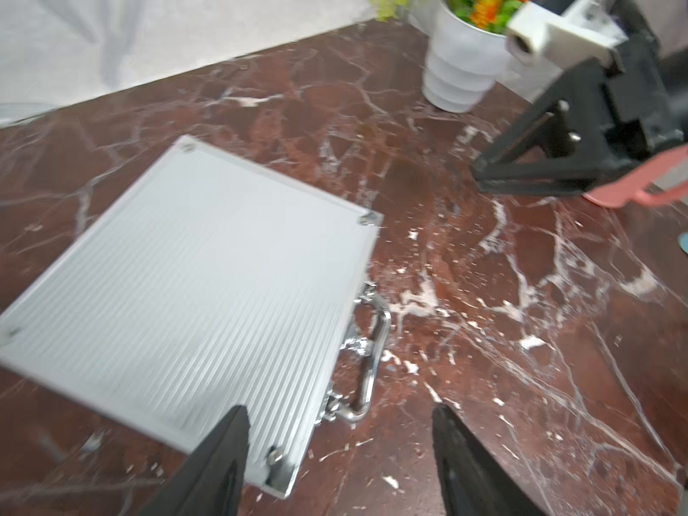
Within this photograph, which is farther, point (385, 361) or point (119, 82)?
point (119, 82)

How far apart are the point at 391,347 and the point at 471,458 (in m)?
0.206

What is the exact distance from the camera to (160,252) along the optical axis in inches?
10.84

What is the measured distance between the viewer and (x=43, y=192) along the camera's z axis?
0.951 feet

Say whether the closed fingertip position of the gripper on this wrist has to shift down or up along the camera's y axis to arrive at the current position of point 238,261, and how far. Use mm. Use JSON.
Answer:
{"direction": "up", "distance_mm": 47}

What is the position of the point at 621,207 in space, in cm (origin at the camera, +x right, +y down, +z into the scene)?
(40.7, -6.9, 43.1)

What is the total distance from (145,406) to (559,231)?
48.5cm

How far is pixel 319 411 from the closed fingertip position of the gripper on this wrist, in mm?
156

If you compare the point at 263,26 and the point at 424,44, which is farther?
the point at 424,44

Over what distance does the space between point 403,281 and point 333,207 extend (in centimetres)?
11.2

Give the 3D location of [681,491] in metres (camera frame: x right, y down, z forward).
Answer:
(0.288, 0.186, 0.253)

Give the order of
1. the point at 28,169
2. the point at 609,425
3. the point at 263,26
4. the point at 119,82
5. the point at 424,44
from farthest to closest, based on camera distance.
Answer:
the point at 424,44
the point at 263,26
the point at 119,82
the point at 28,169
the point at 609,425

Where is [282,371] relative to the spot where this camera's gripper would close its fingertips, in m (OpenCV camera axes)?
(-0.050, 0.040, 0.149)

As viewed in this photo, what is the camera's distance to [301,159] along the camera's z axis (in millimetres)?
374

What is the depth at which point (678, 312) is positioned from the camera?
352 millimetres

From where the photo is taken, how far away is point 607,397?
0.932 feet

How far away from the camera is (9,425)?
19.9 centimetres

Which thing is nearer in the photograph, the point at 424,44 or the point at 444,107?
the point at 444,107

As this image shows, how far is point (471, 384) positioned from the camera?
26.8 cm

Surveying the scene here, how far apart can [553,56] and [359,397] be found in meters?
0.304

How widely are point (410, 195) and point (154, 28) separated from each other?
41.2 centimetres

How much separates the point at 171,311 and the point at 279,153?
21.9 centimetres

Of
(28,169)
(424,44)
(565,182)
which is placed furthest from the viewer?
(424,44)

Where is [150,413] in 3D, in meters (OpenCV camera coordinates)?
(-0.146, 0.110, 0.216)

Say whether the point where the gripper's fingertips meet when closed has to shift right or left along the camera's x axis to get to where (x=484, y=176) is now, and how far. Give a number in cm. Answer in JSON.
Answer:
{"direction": "right", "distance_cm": 11.1}

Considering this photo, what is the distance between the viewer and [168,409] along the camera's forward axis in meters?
0.218

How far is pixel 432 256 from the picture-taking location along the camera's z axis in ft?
1.089
